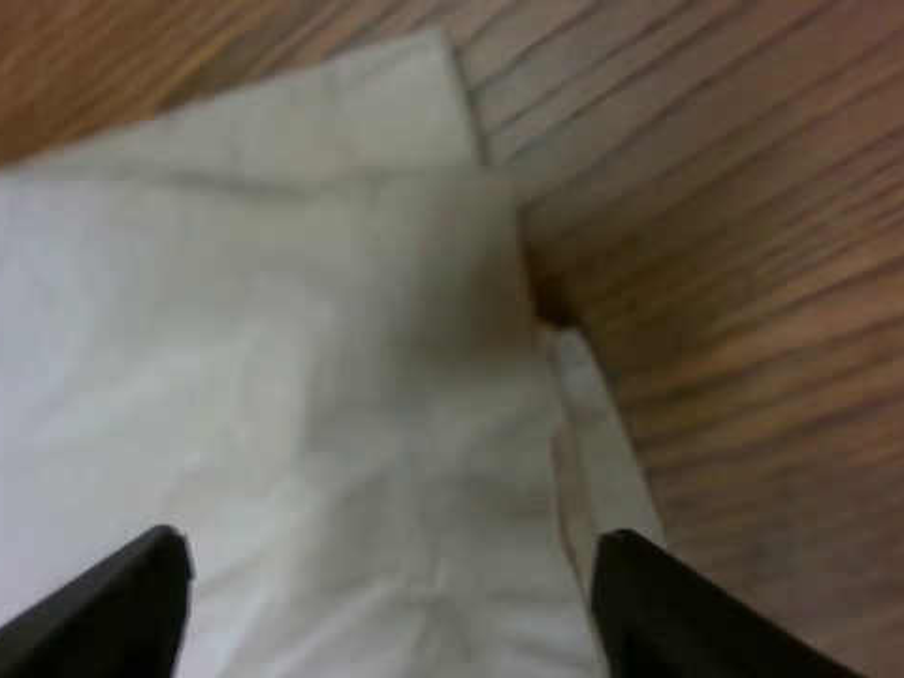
Input: Test item: indicate whether the cloth at (209,377) is located left or right of the gripper.
a. left
b. right
Output: a
Input: Estimate depth: the cloth at (209,377).
a. 18 cm
b. 10 cm
c. 6 cm
Output: a
